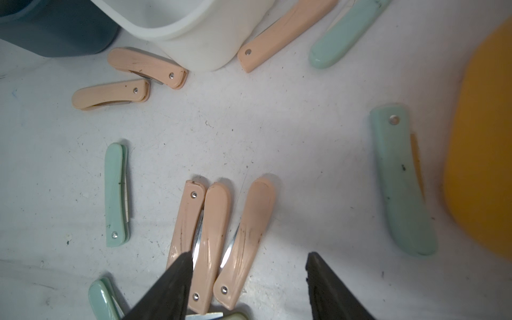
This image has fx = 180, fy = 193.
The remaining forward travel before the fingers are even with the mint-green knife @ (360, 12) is 0.112 metres.
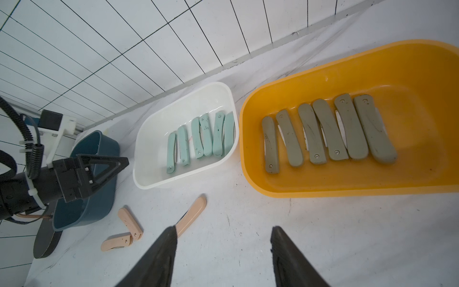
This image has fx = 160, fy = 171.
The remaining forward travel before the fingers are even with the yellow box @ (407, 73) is 0.165 metres.
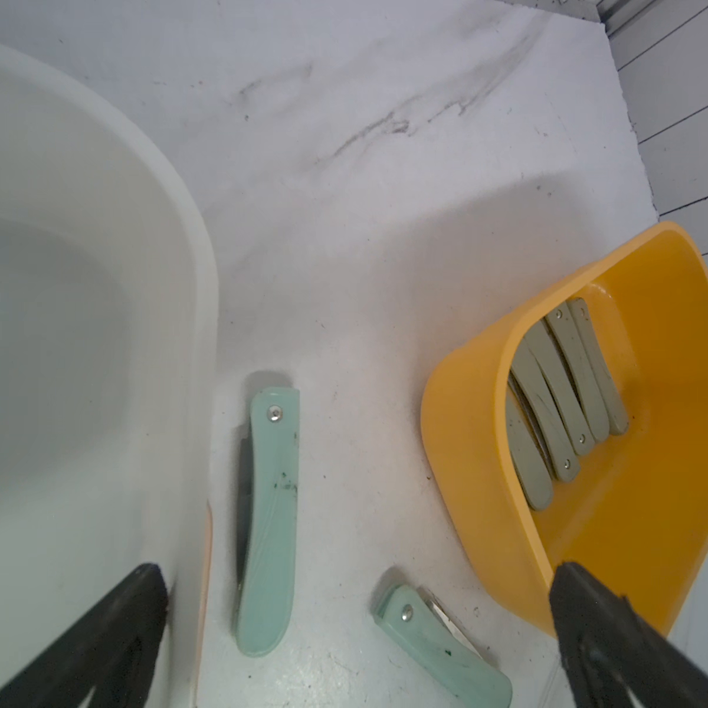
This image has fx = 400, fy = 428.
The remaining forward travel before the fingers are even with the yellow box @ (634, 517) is 0.123 metres.
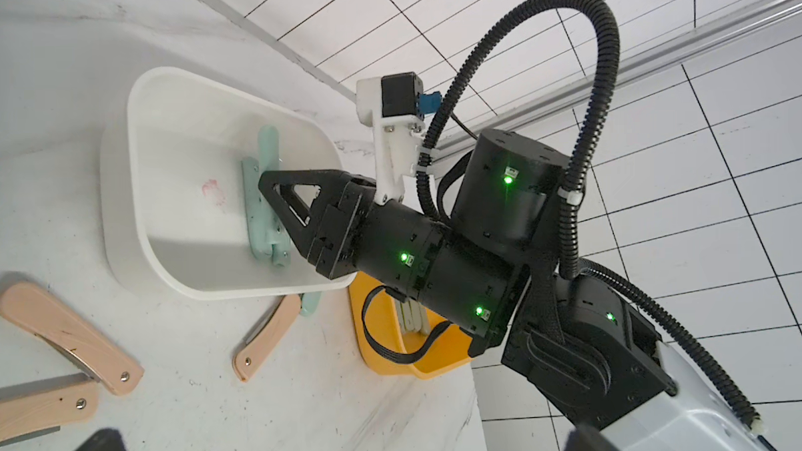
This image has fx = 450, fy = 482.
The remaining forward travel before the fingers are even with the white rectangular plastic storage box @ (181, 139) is 0.312 metres.
